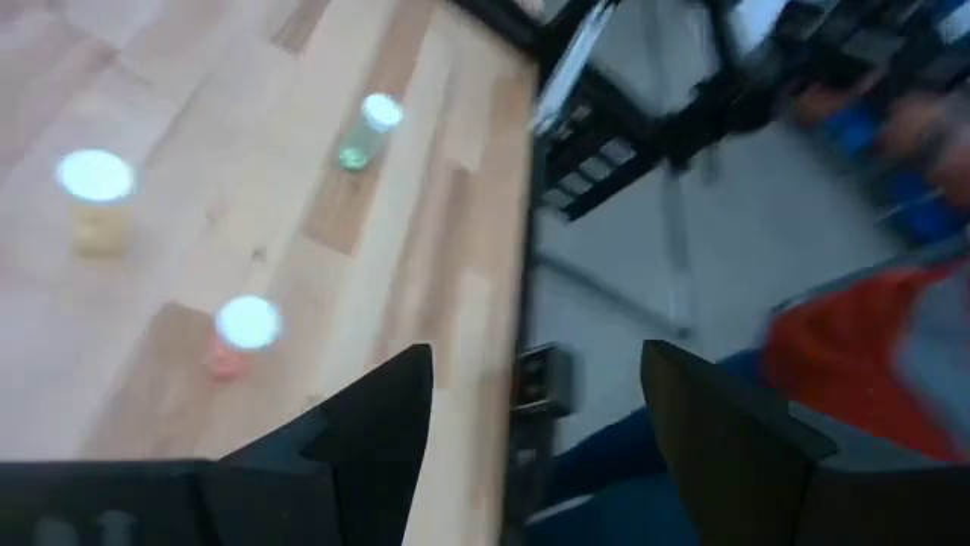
The gripper's remaining advance to be level with the small medicine bottle near [247, 317] is 11 centimetres.
The along-axis distance from the fingertips to the white cap near [96, 176] works out to 12 centimetres.
The small medicine bottle near [247, 317] is positioned to the gripper's left.
